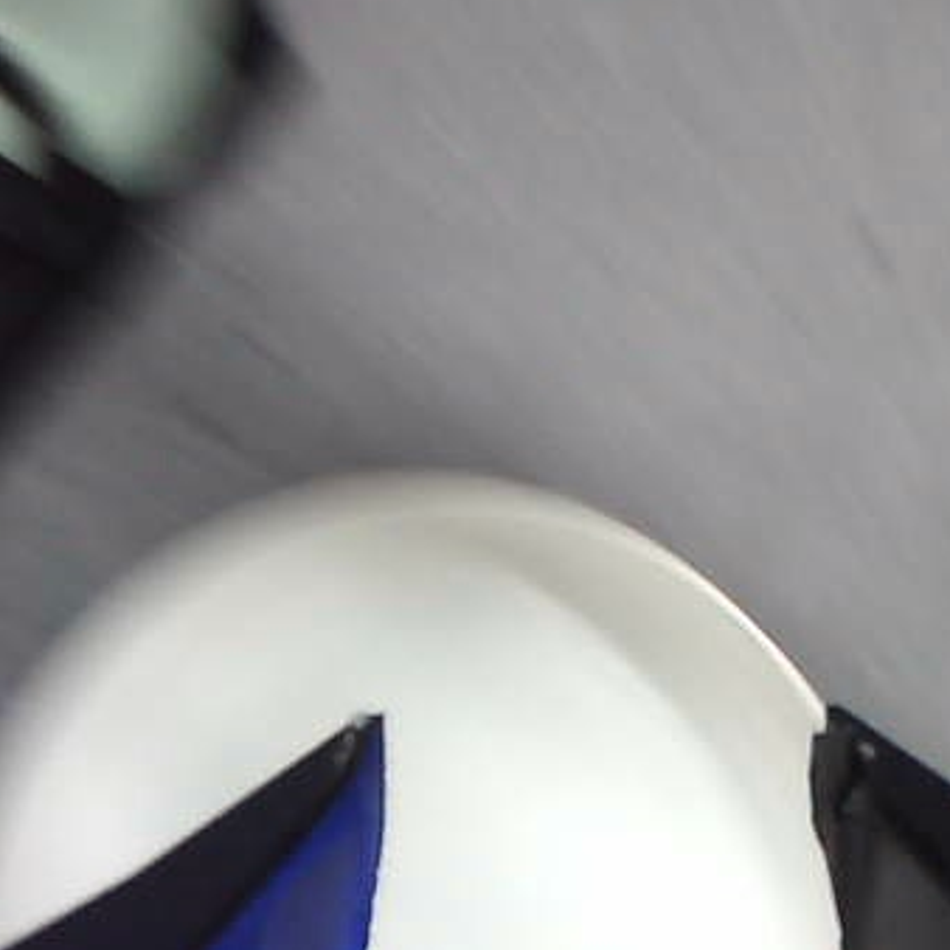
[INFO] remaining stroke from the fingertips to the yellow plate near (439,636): 6.8 in.
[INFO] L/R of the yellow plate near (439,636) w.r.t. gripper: Left.
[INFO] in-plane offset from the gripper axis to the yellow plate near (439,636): 1.6 in to the left, 2.9 in down.
